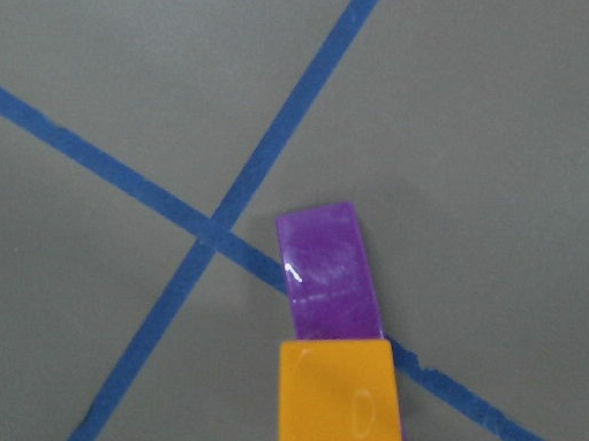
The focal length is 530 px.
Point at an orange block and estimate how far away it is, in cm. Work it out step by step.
Position in the image: (340, 419)
Opposite edges: (279, 408), (398, 408)
Size in the image = 398 - 279 = 119 px
True size ≈ 3.2 cm
Distance = focal length · true size / size in the image = 530 · 3.2 / 119 = 14.3 cm
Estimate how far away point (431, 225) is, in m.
0.221
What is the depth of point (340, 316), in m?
0.190
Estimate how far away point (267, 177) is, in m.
0.225
